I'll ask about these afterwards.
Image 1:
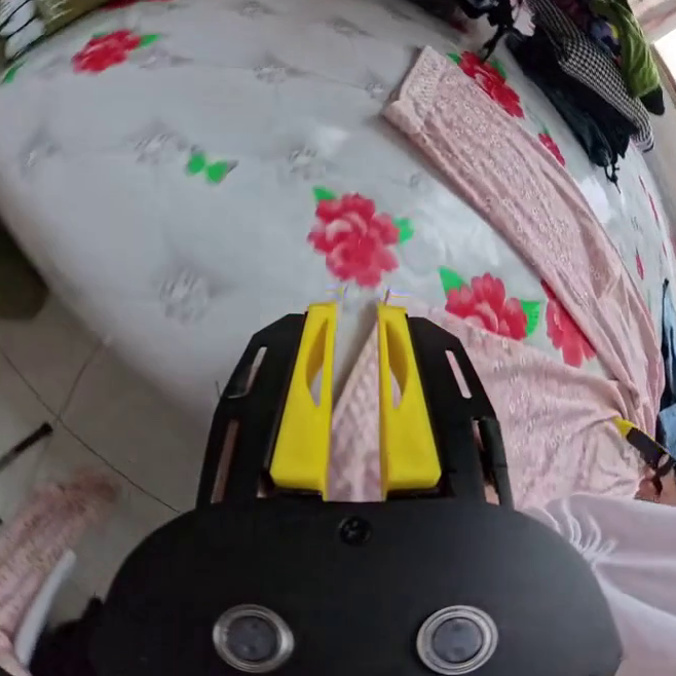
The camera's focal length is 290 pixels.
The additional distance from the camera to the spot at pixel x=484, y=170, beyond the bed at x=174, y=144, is 0.107 metres.
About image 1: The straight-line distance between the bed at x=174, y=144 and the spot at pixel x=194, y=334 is 0.151 metres.
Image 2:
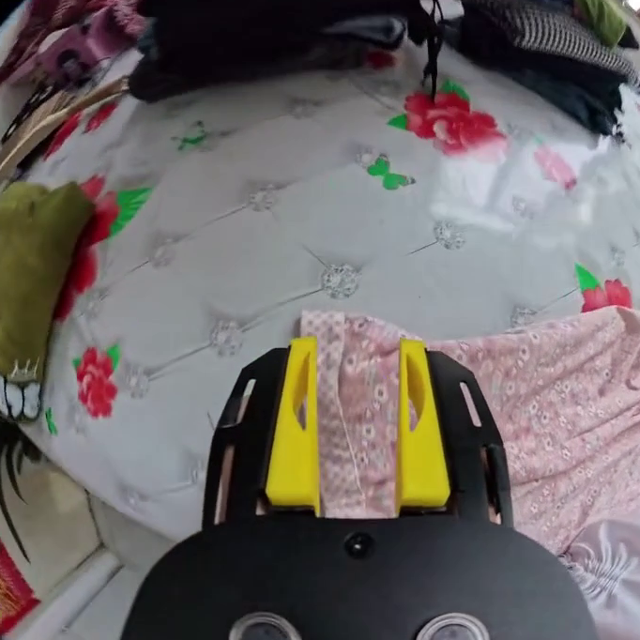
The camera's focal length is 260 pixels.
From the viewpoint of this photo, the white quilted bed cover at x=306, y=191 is 0.257 metres away.
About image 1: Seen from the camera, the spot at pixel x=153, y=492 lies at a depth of 0.169 metres.
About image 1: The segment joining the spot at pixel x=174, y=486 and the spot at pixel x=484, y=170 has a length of 0.438 metres.
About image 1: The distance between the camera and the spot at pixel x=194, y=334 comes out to 0.182 metres.
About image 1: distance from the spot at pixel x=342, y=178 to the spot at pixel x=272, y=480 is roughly 0.232 metres
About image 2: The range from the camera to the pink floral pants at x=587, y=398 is 0.200 metres.
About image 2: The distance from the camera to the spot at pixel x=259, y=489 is 0.061 metres.
